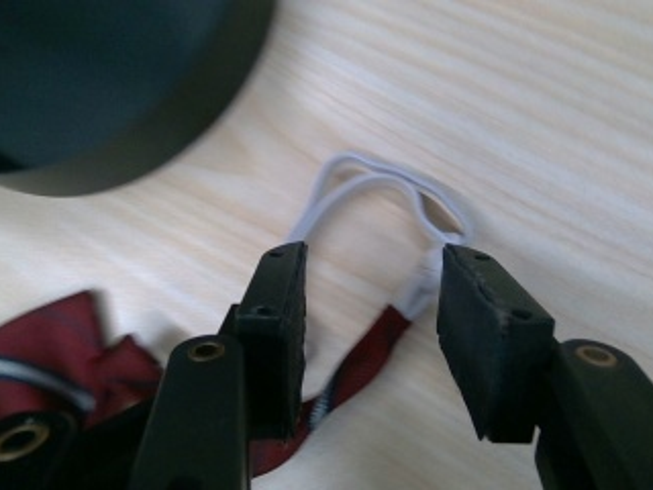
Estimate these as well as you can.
Length of the straight line joining the tray wall at pixel 154,131 and the point at 639,386?
a: 13 centimetres
b: 19 centimetres
a
Length of the straight line joining the point at 507,152 and the point at 145,188?
a: 18 centimetres
b: 12 centimetres
b
Length of the straight line joining the point at 607,456 and the point at 331,33?
a: 20 centimetres
b: 14 centimetres
b
Length of the straight line joining the point at 219,143 and the point at 345,39?
a: 11 centimetres
b: 6 centimetres
b
